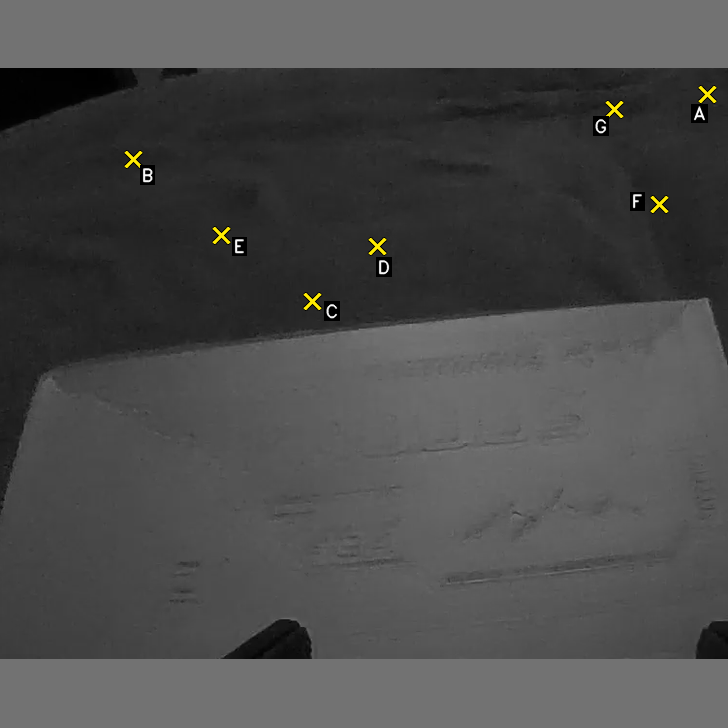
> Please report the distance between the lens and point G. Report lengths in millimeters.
649 millimetres.
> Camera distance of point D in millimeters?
593 millimetres.
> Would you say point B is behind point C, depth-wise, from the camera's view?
Yes.
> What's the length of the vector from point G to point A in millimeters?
102 millimetres.
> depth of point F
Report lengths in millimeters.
548 millimetres.
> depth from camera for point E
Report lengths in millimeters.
661 millimetres.
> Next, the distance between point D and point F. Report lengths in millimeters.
235 millimetres.
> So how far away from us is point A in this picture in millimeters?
636 millimetres.
